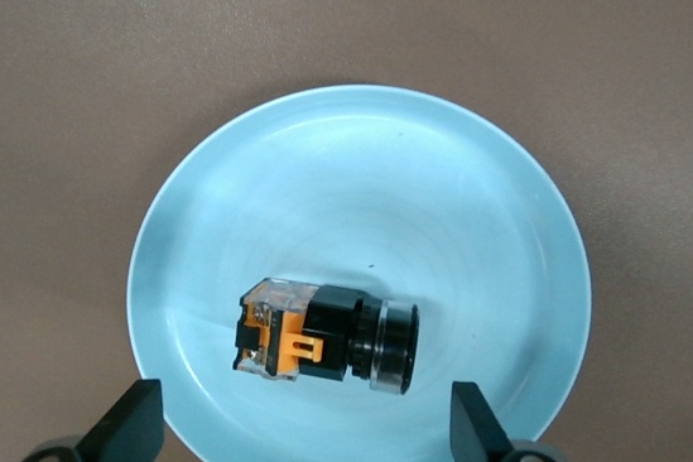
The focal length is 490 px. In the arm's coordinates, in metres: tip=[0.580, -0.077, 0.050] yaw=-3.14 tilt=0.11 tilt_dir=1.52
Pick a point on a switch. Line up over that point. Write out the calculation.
Switch: pixel (327, 340)
Spot straight below the gripper: (310, 378)
Error right in the picture ≈ 0.007 m
Error up in the picture ≈ 0.016 m
Picture right, in the arm's axes = (cos(yaw), sin(yaw)) = (cos(-3.14), sin(-3.14)) = (-1.000, -0.002)
Picture up, in the arm's axes = (-sin(yaw), cos(yaw)) = (0.002, -1.000)
Move = error right · picture right + error up · picture up = 0.007 · (-1.000, -0.002) + 0.016 · (0.002, -1.000) = (-0.007, -0.016) m
Target = tip + move = (0.580, -0.077) + (-0.007, -0.016) = (0.573, -0.093) m
Length of the move = √((-0.007)² + (-0.016)²) = 0.017 m
Lined up to begin with (within 0.02 m)? 0.017 < 0.02, so yes
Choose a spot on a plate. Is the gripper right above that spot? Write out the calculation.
Plate: pixel (359, 192)
Spot straight below the gripper: (310, 378)
Error right in the picture ≈ 0.021 m
Error up in the picture ≈ 0.065 m
Picture right, in the arm's axes = (cos(yaw), sin(yaw)) = (cos(-3.14), sin(-3.14)) = (-1.000, -0.002)
Picture up, in the arm's axes = (-sin(yaw), cos(yaw)) = (0.002, -1.000)
Move = error right · picture right + error up · picture up = 0.021 · (-1.000, -0.002) + 0.065 · (0.002, -1.000) = (-0.021, -0.065) m
Target = tip + move = (0.580, -0.077) + (-0.021, -0.065) = (0.559, -0.142) m
Length of the move = √((-0.021)² + (-0.065)²) = 0.068 m
Lined up (within 0.02 m)? 0.068 ≥ 0.02, so no
